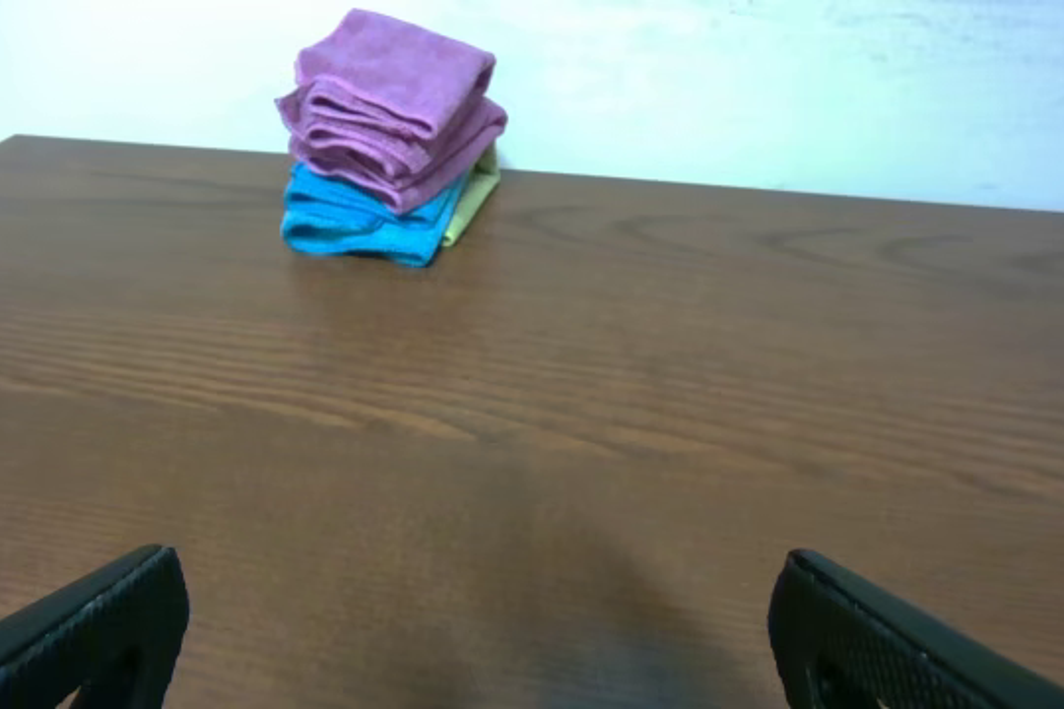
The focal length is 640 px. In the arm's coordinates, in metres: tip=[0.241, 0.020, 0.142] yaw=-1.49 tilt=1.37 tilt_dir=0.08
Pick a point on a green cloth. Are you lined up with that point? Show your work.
Green cloth: at (458, 225)
Going straight down, the gripper lands: below the picture
Error right in the picture ~ -0.010 m
Error up in the picture ~ 0.396 m
Picture right, in the arm's axes = (cos(yaw), sin(yaw)) = (cos(-1.49), sin(-1.49)) = (0.081, -0.997)
Picture up, in the arm's axes = (-sin(yaw), cos(yaw)) = (0.997, 0.081)
Move = error right * picture right + error up * picture up = -0.010 * (0.081, -0.997) + 0.396 * (0.997, 0.081) = (0.394, 0.042) m
Target = tip + move = (0.241, 0.020) + (0.394, 0.042) = (0.635, 0.062) m
Distance to move = sqrt(0.394**2 + 0.042**2) = 0.396 m
Lined up (within 0.02 m)? 0.396 >= 0.02, so no
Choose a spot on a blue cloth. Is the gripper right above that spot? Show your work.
Blue cloth: at (339, 223)
Going straight down, the gripper lands: below the picture
Error right in the picture ~ -0.092 m
Error up in the picture ~ 0.359 m
Picture right, in the arm's axes = (cos(yaw), sin(yaw)) = (cos(-1.49), sin(-1.49)) = (0.081, -0.997)
Picture up, in the arm's axes = (-sin(yaw), cos(yaw)) = (0.997, 0.081)
Move = error right * picture right + error up * picture up = -0.092 * (0.081, -0.997) + 0.359 * (0.997, 0.081) = (0.350, 0.121) m
Target = tip + move = (0.241, 0.020) + (0.350, 0.121) = (0.591, 0.141) m
Distance to move = sqrt(0.350**2 + 0.121**2) = 0.370 m
Lined up (within 0.02 m)? 0.370 >= 0.02, so no
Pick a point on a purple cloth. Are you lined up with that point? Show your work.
Purple cloth: at (393, 119)
Going straight down, the gripper lands: below the picture
Error right in the picture ~ -0.051 m
Error up in the picture ~ 0.356 m
Picture right, in the arm's axes = (cos(yaw), sin(yaw)) = (cos(-1.49), sin(-1.49)) = (0.081, -0.997)
Picture up, in the arm's axes = (-sin(yaw), cos(yaw)) = (0.997, 0.081)
Move = error right * picture right + error up * picture up = -0.051 * (0.081, -0.997) + 0.356 * (0.997, 0.081) = (0.351, 0.080) m
Target = tip + move = (0.241, 0.020) + (0.351, 0.080) = (0.592, 0.100) m
Distance to move = sqrt(0.351**2 + 0.080**2) = 0.360 m
Lined up (within 0.02 m)? 0.360 >= 0.02, so no
